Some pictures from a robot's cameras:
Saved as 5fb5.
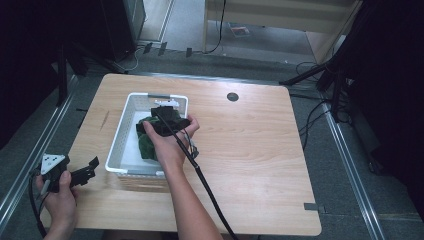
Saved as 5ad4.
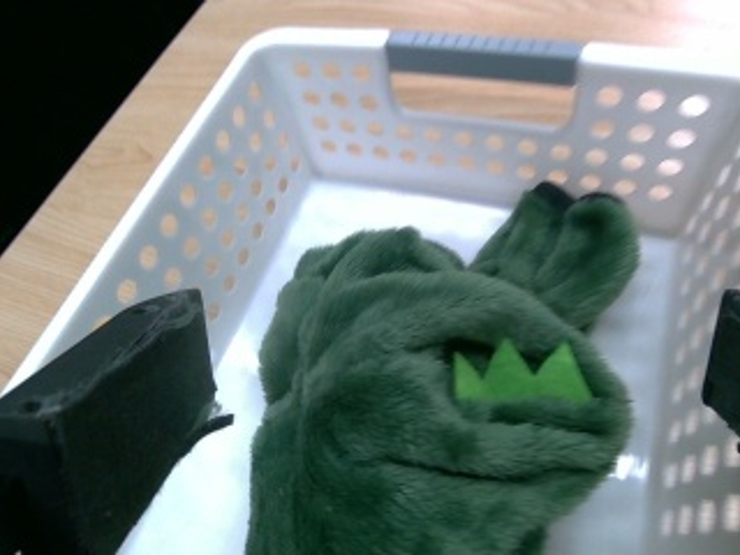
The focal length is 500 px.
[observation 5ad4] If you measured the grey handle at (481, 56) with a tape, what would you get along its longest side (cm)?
The maximum extent of the grey handle at (481, 56) is roughly 7.6 cm.
